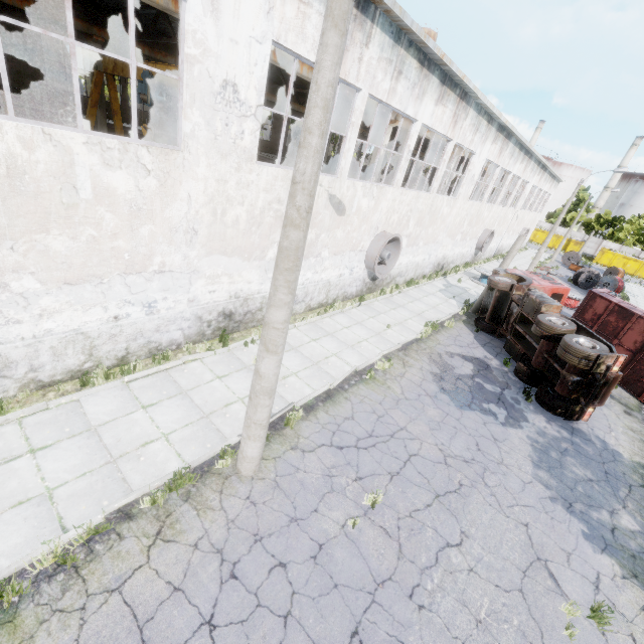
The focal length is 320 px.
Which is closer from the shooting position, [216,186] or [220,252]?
[216,186]

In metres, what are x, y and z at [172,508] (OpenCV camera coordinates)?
(-2.70, 3.37, 5.81)

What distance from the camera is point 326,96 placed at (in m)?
3.66

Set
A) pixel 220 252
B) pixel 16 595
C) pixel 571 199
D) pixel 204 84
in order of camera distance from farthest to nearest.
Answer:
pixel 571 199 > pixel 220 252 > pixel 204 84 > pixel 16 595

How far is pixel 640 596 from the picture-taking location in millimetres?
6406

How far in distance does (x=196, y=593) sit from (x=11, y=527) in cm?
306

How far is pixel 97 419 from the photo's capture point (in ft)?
22.9

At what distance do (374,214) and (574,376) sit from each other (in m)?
9.57

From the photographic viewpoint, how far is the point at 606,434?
441 inches

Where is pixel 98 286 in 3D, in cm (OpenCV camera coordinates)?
(-496, -79, 714)

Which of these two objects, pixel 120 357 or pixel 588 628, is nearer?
pixel 588 628

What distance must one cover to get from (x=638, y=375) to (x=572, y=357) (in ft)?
22.7

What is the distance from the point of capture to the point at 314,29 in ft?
26.2

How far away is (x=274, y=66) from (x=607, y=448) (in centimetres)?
2730

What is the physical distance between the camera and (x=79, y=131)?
19.1 ft

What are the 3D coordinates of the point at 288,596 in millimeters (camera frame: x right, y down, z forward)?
(-534, 4348, 5105)

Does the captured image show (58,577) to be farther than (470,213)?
No

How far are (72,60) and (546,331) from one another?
14.7 m

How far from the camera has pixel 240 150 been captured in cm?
808

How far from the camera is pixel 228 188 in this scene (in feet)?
27.3

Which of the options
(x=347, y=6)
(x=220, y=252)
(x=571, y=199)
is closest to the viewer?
(x=347, y=6)

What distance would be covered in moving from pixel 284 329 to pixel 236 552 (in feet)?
12.8

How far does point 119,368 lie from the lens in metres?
8.06
